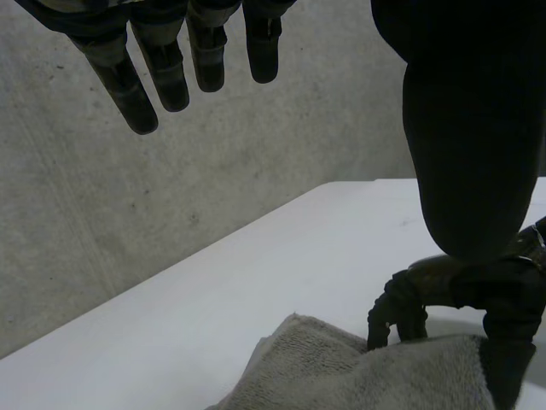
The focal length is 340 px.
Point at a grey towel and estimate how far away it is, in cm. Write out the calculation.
Pixel: (310, 366)
Edge pixels: (249, 362), (479, 362)
Size in pixels = 479 - 249 = 230 px
Real size: about 21.8 cm
Depth = focal length * real size / size in pixels = 340 * 21.8 / 230 = 32.2 cm
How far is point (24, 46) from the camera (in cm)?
54.8
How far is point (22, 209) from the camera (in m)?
0.56
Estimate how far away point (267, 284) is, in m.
0.53
